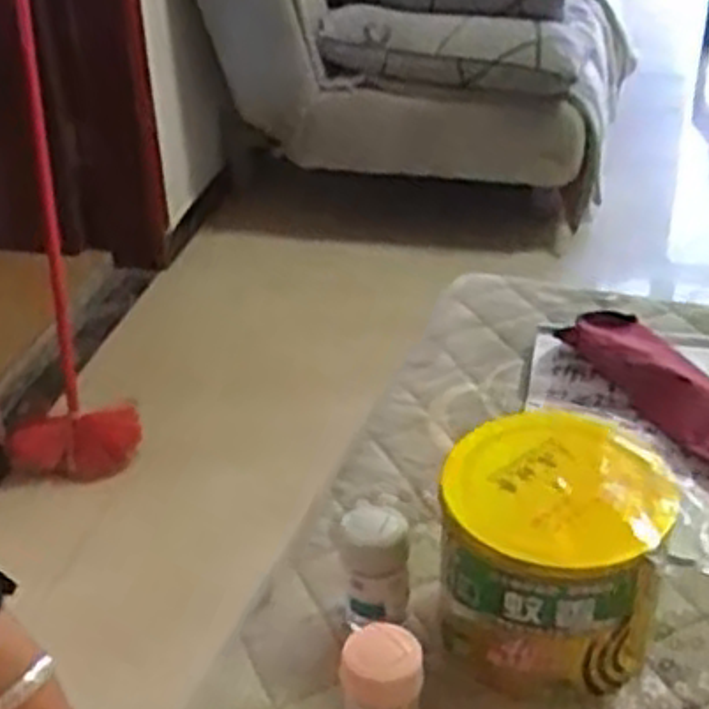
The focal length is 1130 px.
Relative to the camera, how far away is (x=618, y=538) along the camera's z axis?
65.9 cm

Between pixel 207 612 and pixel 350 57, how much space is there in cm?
139.4

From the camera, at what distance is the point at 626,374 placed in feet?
3.215

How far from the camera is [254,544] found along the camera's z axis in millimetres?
2460

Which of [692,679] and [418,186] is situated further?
[418,186]

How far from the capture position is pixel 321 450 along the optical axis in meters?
2.612

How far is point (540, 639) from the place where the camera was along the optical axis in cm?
68.3

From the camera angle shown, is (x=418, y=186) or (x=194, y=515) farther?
(x=418, y=186)

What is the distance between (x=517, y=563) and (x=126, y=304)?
2245mm

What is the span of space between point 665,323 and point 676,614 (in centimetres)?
40.6

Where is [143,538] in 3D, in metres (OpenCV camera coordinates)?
(-0.460, 0.405, 2.461)

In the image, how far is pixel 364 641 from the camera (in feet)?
2.112

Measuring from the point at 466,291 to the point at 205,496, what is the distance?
147.5 cm

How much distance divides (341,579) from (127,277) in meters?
2.155

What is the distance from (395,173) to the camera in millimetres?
2927

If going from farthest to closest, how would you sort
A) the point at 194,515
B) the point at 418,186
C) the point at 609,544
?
the point at 418,186 → the point at 194,515 → the point at 609,544

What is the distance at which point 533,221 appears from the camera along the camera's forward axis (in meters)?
2.932

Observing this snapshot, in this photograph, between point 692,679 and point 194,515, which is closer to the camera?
point 692,679

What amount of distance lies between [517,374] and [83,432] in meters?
1.303

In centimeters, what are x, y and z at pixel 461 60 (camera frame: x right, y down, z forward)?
(25.4, -69.4, 273.3)

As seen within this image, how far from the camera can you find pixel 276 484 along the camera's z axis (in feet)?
8.399

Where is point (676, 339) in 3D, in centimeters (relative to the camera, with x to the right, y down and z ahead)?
(30.5, -1.3, 107.1)

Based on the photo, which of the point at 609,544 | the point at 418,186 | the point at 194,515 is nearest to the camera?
the point at 609,544
